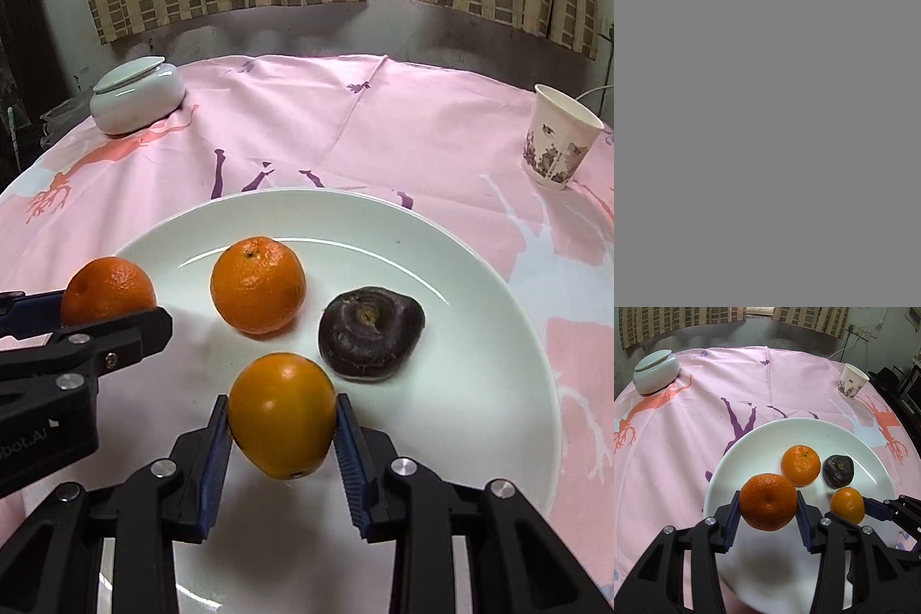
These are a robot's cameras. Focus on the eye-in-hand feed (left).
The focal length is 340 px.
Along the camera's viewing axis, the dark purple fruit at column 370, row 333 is 0.140 m out.
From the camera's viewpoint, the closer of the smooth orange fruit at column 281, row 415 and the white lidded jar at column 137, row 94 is the smooth orange fruit.
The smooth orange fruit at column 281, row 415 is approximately 0.036 m in width.
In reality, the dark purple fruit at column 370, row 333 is 0.044 m wide.
